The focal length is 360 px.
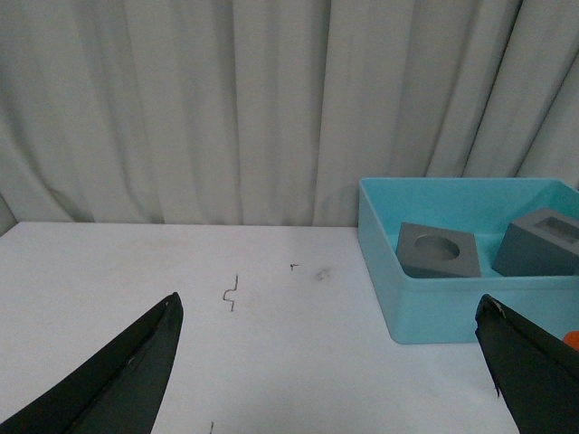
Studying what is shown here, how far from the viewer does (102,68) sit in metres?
0.470

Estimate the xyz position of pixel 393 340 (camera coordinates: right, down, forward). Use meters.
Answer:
(0.120, 0.137, 0.417)

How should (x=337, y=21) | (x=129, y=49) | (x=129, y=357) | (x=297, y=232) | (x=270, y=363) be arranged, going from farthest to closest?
(x=297, y=232), (x=129, y=49), (x=337, y=21), (x=270, y=363), (x=129, y=357)

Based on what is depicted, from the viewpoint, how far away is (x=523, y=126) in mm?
511

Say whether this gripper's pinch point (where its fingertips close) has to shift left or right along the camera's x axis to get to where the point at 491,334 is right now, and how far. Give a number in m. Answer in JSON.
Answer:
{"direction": "right", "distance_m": 0.044}

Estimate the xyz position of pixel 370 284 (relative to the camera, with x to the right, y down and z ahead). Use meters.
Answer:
(0.112, 0.086, 0.499)

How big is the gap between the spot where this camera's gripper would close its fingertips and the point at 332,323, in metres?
0.355

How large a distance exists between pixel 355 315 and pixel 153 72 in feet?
1.322

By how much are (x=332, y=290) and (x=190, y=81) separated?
0.337m

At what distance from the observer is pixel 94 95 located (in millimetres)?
480

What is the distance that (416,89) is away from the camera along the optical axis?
1.622 feet

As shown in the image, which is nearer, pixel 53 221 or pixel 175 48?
pixel 175 48

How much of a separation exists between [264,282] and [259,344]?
10.5 cm

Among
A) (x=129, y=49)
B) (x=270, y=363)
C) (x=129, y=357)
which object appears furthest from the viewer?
(x=129, y=49)

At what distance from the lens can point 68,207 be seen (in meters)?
0.623

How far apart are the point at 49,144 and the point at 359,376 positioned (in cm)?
54.6

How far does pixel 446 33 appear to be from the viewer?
0.455 m

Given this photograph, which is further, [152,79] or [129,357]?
[152,79]

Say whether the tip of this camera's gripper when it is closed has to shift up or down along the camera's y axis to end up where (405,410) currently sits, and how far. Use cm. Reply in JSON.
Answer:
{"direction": "down", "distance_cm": 15.9}

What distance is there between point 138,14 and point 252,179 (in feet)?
0.850

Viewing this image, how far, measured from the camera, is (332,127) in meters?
0.504

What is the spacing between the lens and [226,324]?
0.437 m

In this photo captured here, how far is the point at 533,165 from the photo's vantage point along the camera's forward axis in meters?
0.554

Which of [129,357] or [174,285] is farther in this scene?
[174,285]

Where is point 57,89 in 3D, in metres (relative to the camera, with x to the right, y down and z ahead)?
(-0.310, -0.177, 0.478)

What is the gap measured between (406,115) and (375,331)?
30.3 cm

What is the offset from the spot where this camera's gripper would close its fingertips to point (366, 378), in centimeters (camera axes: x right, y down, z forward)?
(7.2, 14.1, 27.2)
